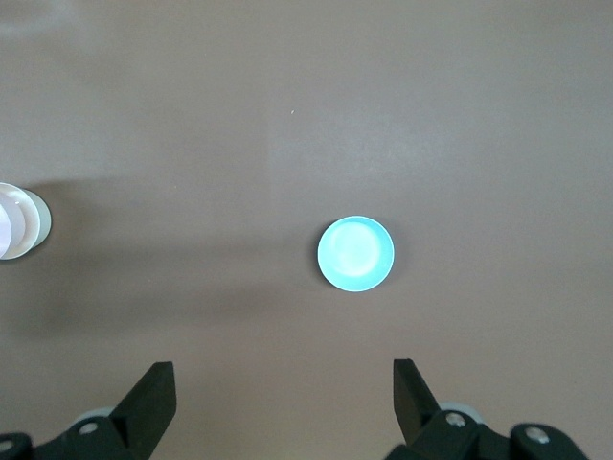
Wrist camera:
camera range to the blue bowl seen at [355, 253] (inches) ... 24
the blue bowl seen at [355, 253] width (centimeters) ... 12
